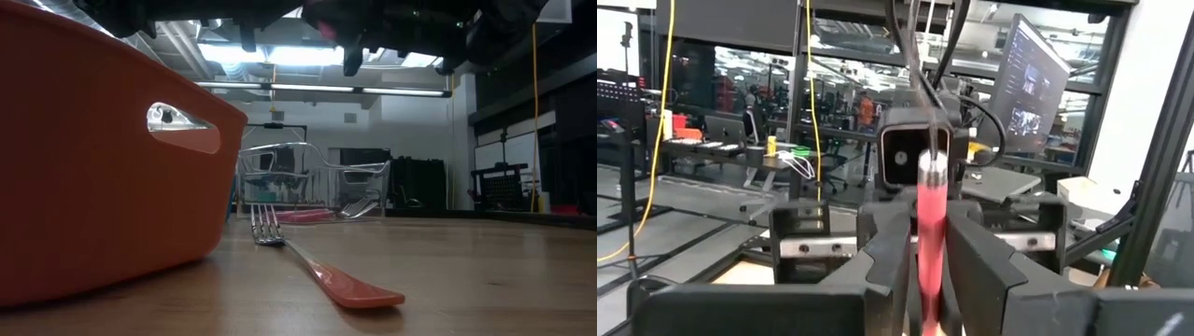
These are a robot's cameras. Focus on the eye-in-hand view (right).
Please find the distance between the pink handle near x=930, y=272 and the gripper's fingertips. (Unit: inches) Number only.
0.7
